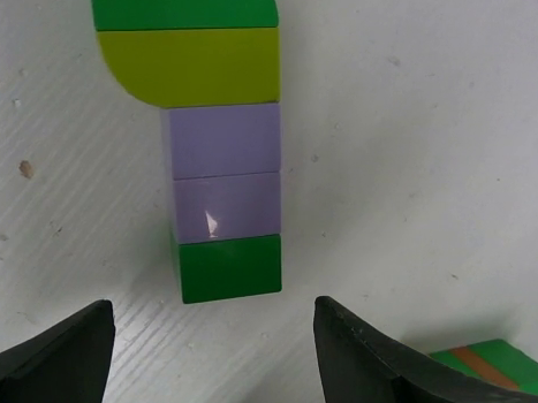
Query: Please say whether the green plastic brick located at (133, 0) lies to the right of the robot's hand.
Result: nope
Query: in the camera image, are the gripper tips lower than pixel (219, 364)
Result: nope
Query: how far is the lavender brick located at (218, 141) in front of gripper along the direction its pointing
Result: about 2.3 centimetres
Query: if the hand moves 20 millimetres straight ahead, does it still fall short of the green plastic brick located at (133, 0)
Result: yep
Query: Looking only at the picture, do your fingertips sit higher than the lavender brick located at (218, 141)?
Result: nope
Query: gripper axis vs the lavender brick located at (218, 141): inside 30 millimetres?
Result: nope
